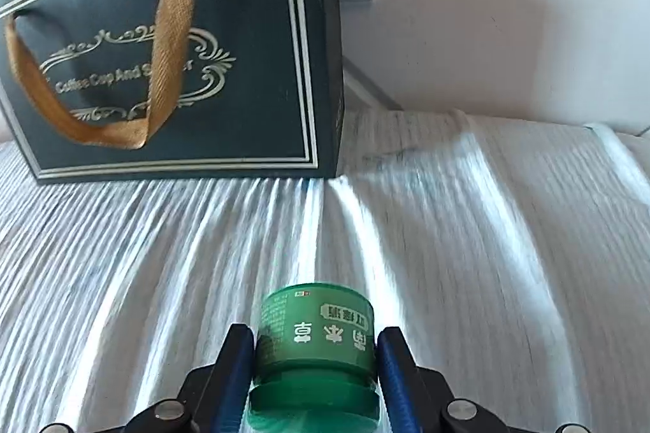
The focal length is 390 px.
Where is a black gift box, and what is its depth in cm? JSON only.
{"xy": [260, 105], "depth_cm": 23.1}
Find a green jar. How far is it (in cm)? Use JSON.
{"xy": [313, 393], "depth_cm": 10.2}
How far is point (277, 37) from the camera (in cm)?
19.8
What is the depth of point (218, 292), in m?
0.21
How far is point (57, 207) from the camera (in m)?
0.28
